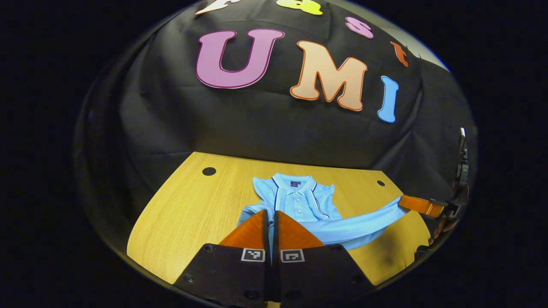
[request] What's the distance from my viewpoint to the surface at (x=189, y=76)?
A: 0.350 meters
B: 0.047 meters
C: 0.091 meters
D: 0.179 meters
[reply] A
[request] Give the depth of the surface at (x=373, y=108) relative to the camera.
A: 0.769 meters
B: 1.294 meters
C: 2.177 meters
D: 0.457 meters
[reply] D
[request] Distance from camera to the light-blue shirt at (x=299, y=201): does it exceed 0.7 meters?
A: Yes
B: No
[reply] B
[request] closer to camera: the wood-grain table at (x=188, y=213) or the surface at (x=299, y=188)?
A: the surface at (x=299, y=188)
B: the wood-grain table at (x=188, y=213)
[reply] B
[request] Is the camera more than 0.2 meters away from the surface at (x=205, y=63)?
A: Yes
B: No
[reply] A
